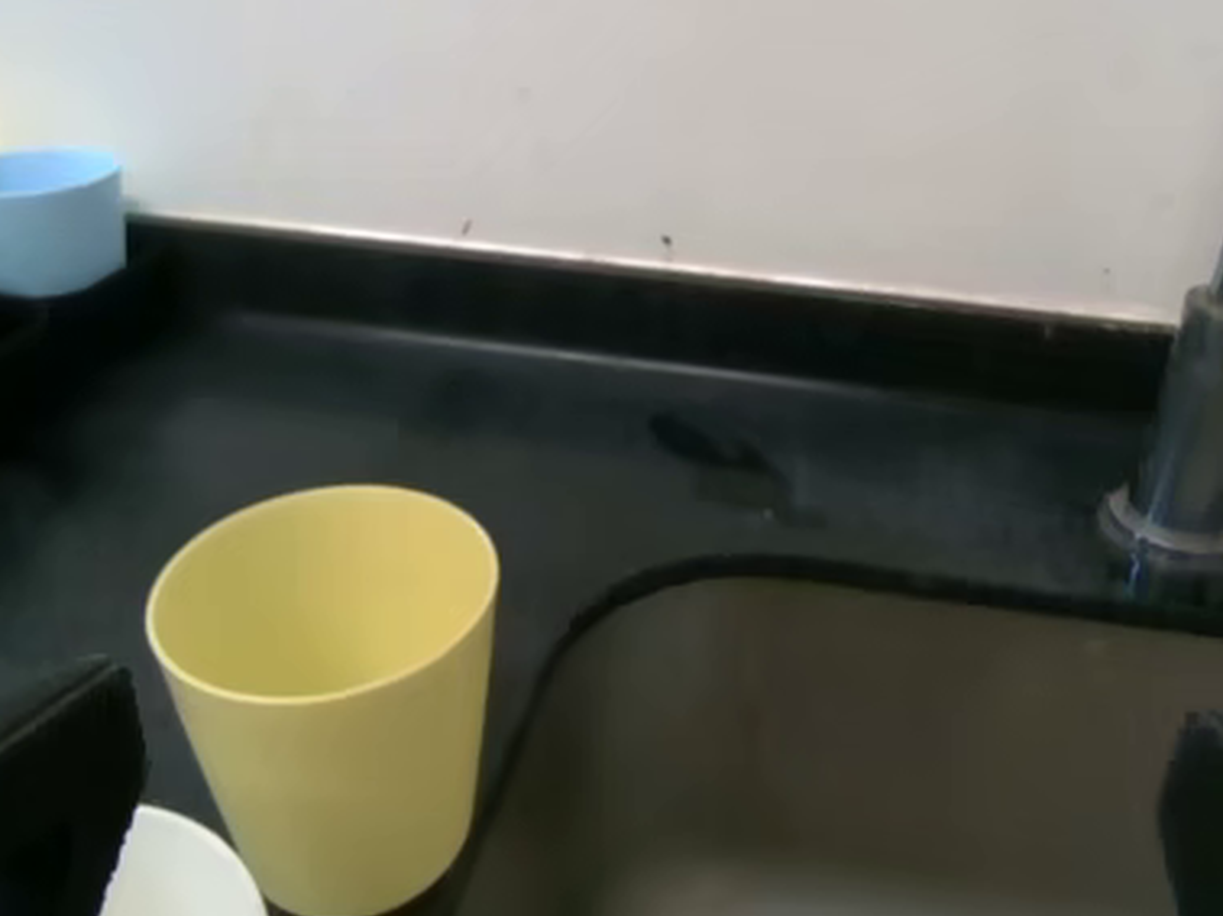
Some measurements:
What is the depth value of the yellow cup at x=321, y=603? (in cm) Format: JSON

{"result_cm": 27.5}

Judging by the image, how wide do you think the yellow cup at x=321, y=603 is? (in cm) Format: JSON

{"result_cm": 6.6}

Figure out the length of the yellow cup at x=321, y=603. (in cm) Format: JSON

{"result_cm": 10.1}

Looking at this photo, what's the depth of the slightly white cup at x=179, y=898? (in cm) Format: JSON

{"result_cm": 25.2}

